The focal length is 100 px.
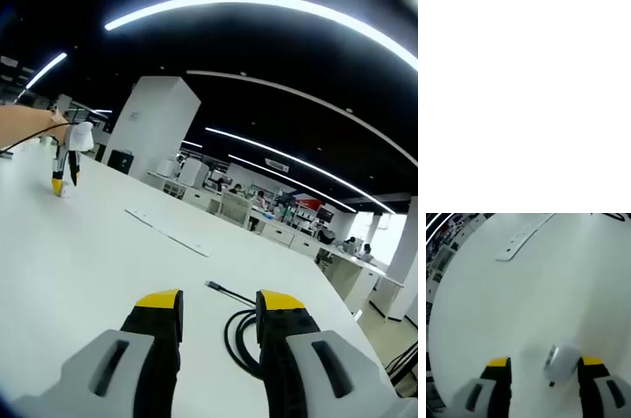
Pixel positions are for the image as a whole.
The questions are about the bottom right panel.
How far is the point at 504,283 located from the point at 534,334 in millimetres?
114

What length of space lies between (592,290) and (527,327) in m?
0.117

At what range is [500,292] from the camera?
18.1 cm

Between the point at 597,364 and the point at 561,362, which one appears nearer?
the point at 597,364

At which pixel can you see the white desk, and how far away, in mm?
[577,295], 129 mm

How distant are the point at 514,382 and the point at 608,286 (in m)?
0.231

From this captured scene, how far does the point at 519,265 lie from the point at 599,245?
0.180 m

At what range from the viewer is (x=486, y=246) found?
0.257m

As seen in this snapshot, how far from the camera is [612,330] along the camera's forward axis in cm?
10.1

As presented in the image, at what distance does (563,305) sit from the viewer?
0.442 ft

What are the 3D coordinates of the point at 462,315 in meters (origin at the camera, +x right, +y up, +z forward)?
(-0.187, -0.001, 0.224)

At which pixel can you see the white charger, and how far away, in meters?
[560, 361], 0.090 meters

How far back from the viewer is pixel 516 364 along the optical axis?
0.146 metres

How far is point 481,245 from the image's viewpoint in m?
0.278

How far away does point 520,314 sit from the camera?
157 mm

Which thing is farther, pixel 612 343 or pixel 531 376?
pixel 531 376

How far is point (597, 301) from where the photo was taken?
0.116 m

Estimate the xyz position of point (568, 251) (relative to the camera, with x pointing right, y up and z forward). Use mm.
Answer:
(73, 125, 145)

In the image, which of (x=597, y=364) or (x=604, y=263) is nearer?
(x=597, y=364)
